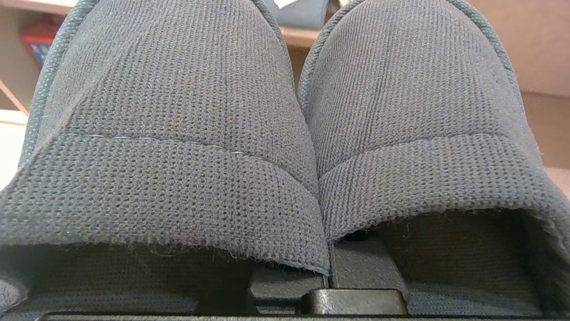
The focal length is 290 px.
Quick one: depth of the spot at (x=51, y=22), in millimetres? 705 millimetres
